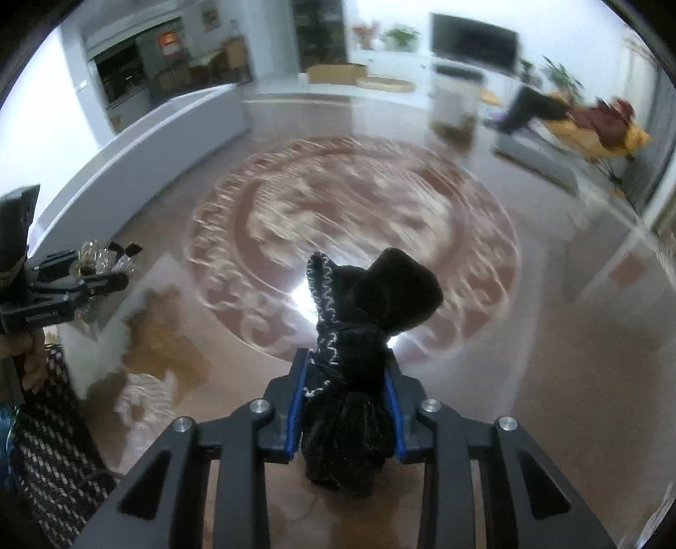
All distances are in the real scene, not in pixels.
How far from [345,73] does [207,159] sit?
8.598 feet

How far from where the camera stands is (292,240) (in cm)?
23.8

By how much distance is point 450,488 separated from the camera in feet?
0.14

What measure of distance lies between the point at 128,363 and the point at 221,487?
0.734 feet

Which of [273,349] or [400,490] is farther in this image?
[273,349]

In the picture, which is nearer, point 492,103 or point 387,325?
point 387,325

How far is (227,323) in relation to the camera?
19.6cm

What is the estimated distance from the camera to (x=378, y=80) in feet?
6.77

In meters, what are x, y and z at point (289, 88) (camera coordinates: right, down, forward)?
(-0.627, -2.412, 2.370)

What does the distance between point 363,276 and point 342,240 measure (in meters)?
0.11

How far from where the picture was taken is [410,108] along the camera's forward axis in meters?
0.42

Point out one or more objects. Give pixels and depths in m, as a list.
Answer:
- round pale scroll medallion (350, 240): 0.232 m
- black scrunchie (359, 350): 0.100 m

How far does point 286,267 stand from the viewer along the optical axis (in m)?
0.22

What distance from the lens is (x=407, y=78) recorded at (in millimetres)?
2018

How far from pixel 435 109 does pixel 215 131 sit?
374mm

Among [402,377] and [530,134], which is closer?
[402,377]

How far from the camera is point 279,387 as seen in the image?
8.9 centimetres

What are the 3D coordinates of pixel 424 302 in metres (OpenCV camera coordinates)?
(0.041, 0.006, 0.125)
